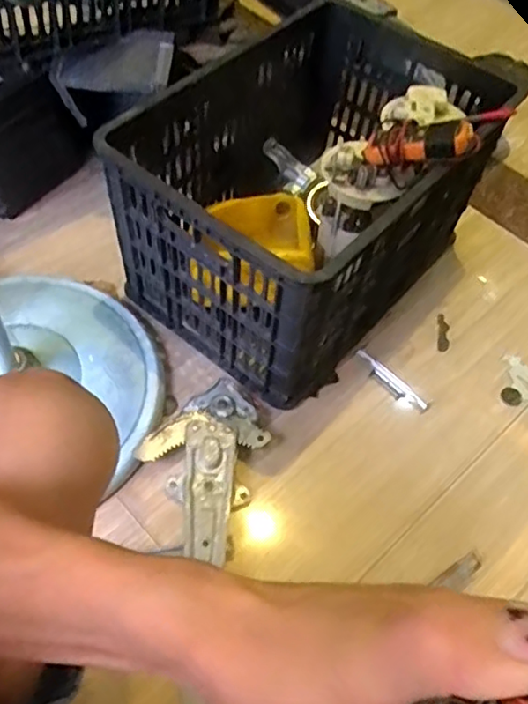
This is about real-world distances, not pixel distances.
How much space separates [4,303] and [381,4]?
0.95m

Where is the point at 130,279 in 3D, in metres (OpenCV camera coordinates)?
(-0.191, -0.103, 0.878)

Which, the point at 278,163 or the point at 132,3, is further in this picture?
the point at 278,163

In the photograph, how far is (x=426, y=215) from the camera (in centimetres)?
80.9

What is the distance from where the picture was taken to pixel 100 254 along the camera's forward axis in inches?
37.50

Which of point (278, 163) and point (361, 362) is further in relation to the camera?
point (278, 163)

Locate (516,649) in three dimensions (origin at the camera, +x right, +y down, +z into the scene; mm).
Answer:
(58, 69, 143)

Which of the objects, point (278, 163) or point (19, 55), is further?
point (278, 163)

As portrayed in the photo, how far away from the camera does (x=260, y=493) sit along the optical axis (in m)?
0.76

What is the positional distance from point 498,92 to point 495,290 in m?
0.28

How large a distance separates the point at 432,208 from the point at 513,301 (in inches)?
10.08

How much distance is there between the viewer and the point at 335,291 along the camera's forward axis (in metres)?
0.68

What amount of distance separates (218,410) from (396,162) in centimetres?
37.1

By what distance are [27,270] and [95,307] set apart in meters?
0.15

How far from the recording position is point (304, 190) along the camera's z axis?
973 millimetres

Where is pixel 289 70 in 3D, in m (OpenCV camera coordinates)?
(0.037, -0.416, 0.929)

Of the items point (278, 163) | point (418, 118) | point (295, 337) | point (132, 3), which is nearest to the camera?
point (295, 337)

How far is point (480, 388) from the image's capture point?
87.5 centimetres

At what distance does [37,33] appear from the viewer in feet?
2.63

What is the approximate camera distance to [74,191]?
103.8 centimetres

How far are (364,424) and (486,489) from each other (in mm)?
171

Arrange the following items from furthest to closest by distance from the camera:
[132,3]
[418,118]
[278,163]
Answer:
1. [278,163]
2. [132,3]
3. [418,118]

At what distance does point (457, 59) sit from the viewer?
0.88 m
